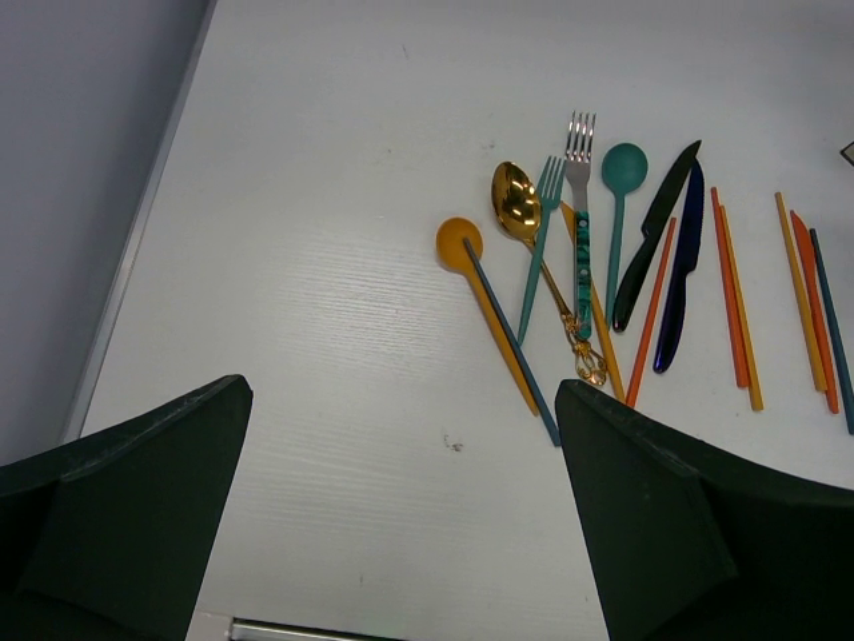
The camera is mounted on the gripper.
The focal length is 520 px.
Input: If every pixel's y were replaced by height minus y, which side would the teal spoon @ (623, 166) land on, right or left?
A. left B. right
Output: B
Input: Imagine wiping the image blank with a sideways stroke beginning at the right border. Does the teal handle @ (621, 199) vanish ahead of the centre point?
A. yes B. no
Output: A
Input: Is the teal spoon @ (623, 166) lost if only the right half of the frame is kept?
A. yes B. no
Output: B
